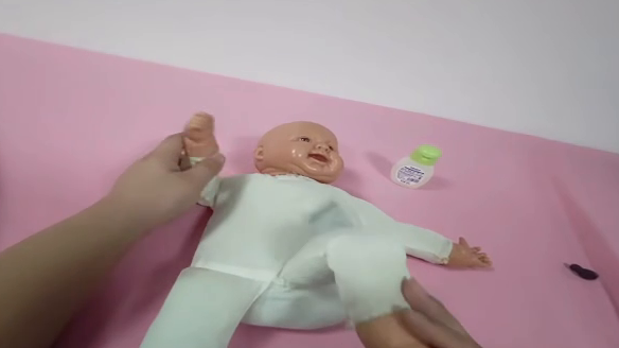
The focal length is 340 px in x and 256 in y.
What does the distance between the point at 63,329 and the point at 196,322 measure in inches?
3.86

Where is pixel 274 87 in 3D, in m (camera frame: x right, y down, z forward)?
(-0.073, -0.236, 0.672)

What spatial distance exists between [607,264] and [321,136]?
1.572 feet

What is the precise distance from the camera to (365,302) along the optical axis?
223 millimetres

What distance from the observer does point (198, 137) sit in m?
0.333

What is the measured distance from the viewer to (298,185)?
1.301 ft

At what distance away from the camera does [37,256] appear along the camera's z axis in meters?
0.238

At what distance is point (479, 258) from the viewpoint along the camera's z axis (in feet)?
1.493

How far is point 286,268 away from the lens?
0.966ft

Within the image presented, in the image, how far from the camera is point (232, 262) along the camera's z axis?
0.302m

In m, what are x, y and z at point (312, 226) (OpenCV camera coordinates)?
(0.002, 0.067, 0.344)

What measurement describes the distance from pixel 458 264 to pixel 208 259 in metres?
0.305

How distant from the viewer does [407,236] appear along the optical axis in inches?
16.28

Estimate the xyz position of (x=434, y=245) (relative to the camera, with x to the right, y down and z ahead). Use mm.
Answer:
(144, 109, 420)

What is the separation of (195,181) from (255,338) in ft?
0.596

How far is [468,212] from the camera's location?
58.0 cm
